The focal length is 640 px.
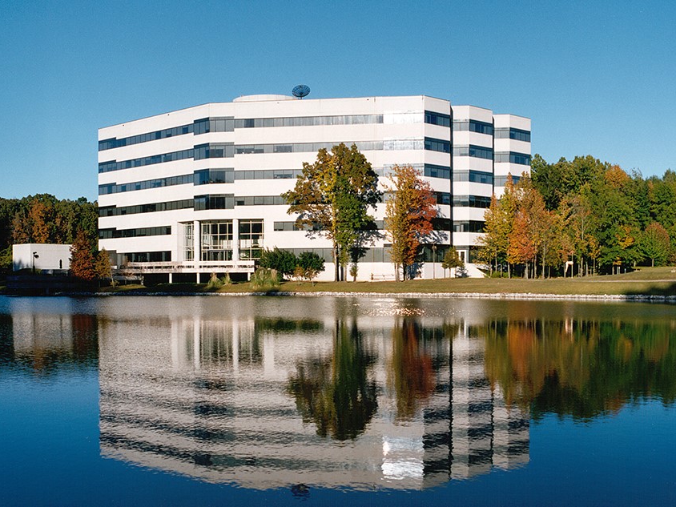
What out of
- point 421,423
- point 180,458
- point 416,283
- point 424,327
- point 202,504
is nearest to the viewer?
point 202,504

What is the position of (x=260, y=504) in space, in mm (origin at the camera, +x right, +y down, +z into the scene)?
(-1119, 3640, 9286)

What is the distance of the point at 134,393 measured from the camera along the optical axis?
16.5 m

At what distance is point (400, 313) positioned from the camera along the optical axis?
42.7m

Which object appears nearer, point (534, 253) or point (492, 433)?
point (492, 433)

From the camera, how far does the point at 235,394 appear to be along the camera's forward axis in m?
16.4

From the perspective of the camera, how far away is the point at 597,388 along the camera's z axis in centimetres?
1733

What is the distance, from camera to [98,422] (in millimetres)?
13736

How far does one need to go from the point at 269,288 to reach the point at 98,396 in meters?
57.9

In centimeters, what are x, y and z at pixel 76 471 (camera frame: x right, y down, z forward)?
(-435, 362, 1059)

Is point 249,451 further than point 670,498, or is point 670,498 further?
point 249,451

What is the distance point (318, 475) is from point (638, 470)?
17.7ft

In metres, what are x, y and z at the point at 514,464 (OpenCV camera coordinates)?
(3.04, 3.63, 11.18)

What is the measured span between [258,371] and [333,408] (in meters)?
5.62

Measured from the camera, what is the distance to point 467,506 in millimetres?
9333

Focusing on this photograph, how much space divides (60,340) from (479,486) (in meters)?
23.3

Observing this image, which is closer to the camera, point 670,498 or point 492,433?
point 670,498

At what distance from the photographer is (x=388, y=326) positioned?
3364 centimetres

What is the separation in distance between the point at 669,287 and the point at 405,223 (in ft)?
99.7

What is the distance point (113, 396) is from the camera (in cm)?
1632

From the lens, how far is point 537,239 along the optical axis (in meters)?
80.2

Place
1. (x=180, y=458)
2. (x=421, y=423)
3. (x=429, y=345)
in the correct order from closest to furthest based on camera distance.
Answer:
(x=180, y=458), (x=421, y=423), (x=429, y=345)

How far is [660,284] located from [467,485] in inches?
2366
